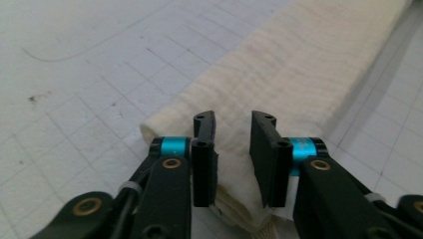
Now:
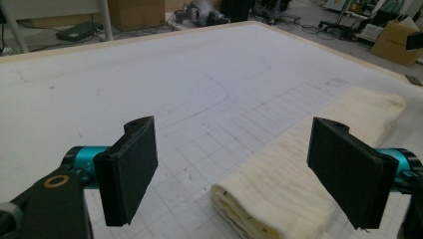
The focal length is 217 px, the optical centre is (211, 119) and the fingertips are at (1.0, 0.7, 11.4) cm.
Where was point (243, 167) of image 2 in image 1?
[192, 92]
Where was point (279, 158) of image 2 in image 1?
[245, 72]
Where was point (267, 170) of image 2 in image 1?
[226, 94]
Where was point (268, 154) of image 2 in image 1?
[229, 66]
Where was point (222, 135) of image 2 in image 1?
[170, 48]
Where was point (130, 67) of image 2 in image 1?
out of view
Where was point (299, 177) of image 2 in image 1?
[270, 101]
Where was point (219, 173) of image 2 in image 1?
[163, 102]
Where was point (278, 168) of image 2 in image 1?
[242, 89]
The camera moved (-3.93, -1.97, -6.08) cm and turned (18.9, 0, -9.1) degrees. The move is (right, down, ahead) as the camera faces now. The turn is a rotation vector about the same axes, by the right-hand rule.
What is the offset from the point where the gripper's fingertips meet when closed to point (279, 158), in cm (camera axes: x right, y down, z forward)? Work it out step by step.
In image 1: (245, 72)
Lens distortion: small
With the camera's turn undone = (245, 72) rotated by (-18.9, 0, 9.1) degrees = (246, 150)
Parallax in x = 246 - 279 = -33 px
Pixels from centre = 246 - 211 = 35 px
Depth = (focal length * move right - pixels from centre * move ahead) / parallax = (217 * (-3.93) - 35 * (-6.08)) / (-33) = (-852.81 - (-212.8)) / (-33) = -640.01 / (-33) = 19.4 cm
Right of the camera = (x - centre x) * depth / focal length = (279 - 211) * 19.4 / 217 = 6.1 cm
Down from the camera = (y - centre y) * depth / focal length = (158 - 119) * 19.4 / 217 = 3.5 cm
Offset = (right, down, depth) - fingertips = (6.1, 3.5, 19.4) - (1.0, 0.7, 11.4) = (5.1, 2.8, 8.0) cm
Between the fingers? no
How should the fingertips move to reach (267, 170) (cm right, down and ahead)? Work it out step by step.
In image 1: (226, 94)
Lens distortion: small
With the camera's turn undone = (226, 94) rotated by (-18.9, 0, 9.1) degrees = (224, 169)
Parallax in x = 224 - 267 = -43 px
Pixels from centre = 224 - 211 = 13 px
Depth = (focal length * move right - pixels from centre * move ahead) / parallax = (217 * (-3.93) - 13 * (-6.08)) / (-43) = (-852.81 - (-79.04)) / (-43) = -773.77 / (-43) = 18.0 cm
Right of the camera = (x - centre x) * depth / focal length = (267 - 211) * 18.0 / 217 = 4.6 cm
Down from the camera = (y - centre y) * depth / focal length = (170 - 119) * 18.0 / 217 = 4.2 cm
Offset = (right, down, depth) - fingertips = (4.6, 4.2, 18.0) - (1.0, 0.7, 11.4) = (3.6, 3.5, 6.6) cm
Between the fingers? no
